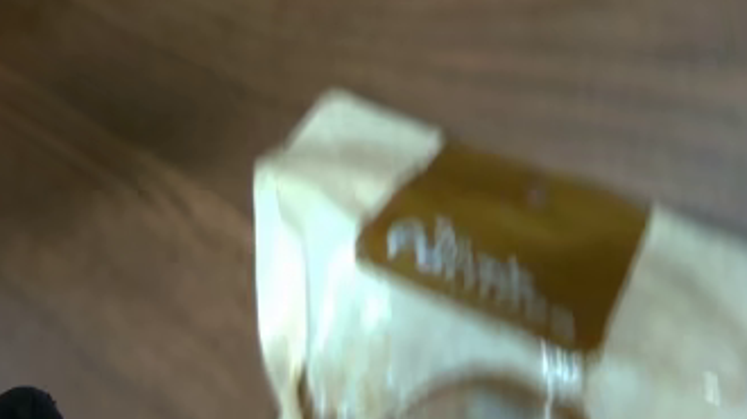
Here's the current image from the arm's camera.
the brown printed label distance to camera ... 0.21 m.
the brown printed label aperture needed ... 0.07 m.
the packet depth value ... 0.19 m.
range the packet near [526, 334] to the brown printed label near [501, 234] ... 0.03 m.
